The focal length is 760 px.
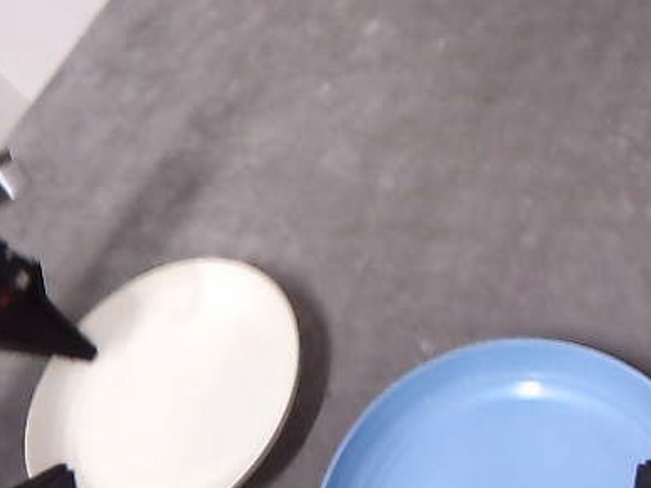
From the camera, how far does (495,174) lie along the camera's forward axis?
0.509 m

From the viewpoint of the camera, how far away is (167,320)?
55.8 cm

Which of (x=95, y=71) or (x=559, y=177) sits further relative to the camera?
(x=95, y=71)

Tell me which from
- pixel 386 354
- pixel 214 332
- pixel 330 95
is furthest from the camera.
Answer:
pixel 330 95

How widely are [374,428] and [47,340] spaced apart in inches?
9.75

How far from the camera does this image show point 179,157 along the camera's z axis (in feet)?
2.300

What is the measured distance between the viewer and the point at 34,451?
1.710 ft

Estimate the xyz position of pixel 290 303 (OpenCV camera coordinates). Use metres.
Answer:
(-0.023, 0.039, 0.488)

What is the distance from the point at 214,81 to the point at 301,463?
1.408ft

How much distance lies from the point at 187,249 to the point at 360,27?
0.251 metres

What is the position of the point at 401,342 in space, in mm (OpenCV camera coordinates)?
(47, 61, 463)

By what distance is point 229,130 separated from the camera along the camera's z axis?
2.257ft

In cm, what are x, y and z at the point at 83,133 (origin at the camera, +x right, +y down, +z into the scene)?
(-25.0, -11.3, 81.0)

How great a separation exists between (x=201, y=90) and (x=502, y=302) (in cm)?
42.0

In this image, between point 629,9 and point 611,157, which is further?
point 629,9

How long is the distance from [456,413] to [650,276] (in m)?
0.130

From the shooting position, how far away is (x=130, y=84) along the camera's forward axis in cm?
82.6

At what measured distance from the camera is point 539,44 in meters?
0.562

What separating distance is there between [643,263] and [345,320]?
18.5cm

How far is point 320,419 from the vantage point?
455 millimetres

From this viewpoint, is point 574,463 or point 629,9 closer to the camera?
point 574,463

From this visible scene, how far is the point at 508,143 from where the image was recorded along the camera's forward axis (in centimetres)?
51.9

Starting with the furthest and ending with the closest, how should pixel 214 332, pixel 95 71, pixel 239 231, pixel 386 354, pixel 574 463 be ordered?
pixel 95 71
pixel 239 231
pixel 214 332
pixel 386 354
pixel 574 463
